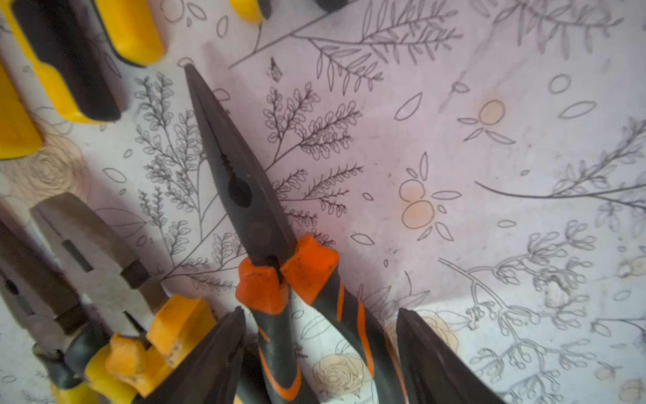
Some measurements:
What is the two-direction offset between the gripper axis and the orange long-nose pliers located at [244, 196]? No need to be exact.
left: 3 centimeters, then up: 5 centimeters
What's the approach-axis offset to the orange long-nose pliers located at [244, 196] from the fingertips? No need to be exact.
approx. 1 centimeter
